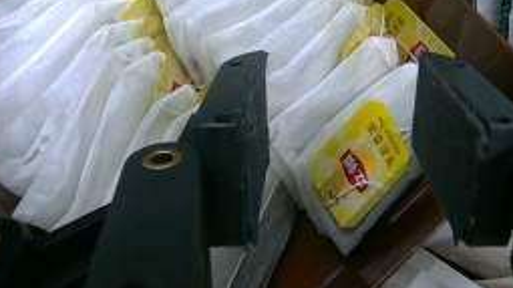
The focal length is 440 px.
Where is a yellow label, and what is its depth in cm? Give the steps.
Position in the image: (361, 162)
Endpoints: (324, 201), (398, 127)
Apparent size = sqrt((398 - 324)**2 + (201 - 127)**2) = 105 px
Real size ~ 3.0 cm
Depth = focal length * real size / apparent size = 440 * 3.0 / 105 = 12.6 cm
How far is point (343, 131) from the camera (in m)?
0.12
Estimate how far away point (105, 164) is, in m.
0.11
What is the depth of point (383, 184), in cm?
12.5
